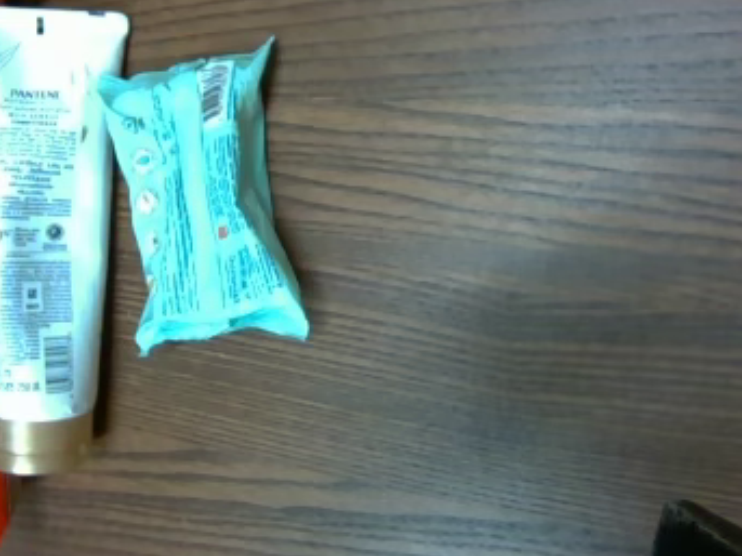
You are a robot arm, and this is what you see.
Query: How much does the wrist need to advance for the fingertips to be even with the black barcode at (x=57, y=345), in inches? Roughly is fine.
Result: Approximately 8in
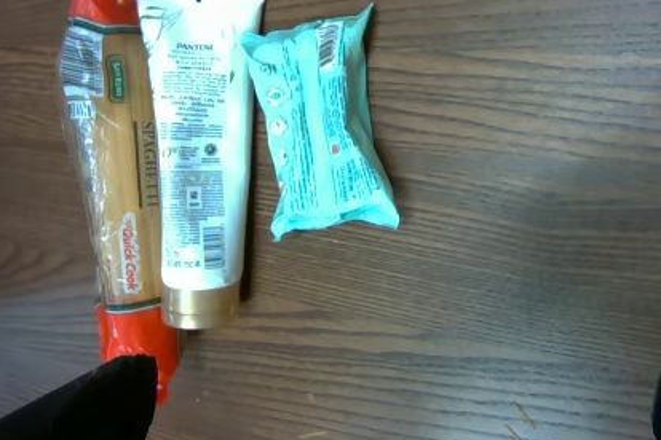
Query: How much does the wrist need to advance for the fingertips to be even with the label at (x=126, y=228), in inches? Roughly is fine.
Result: Approximately 8in
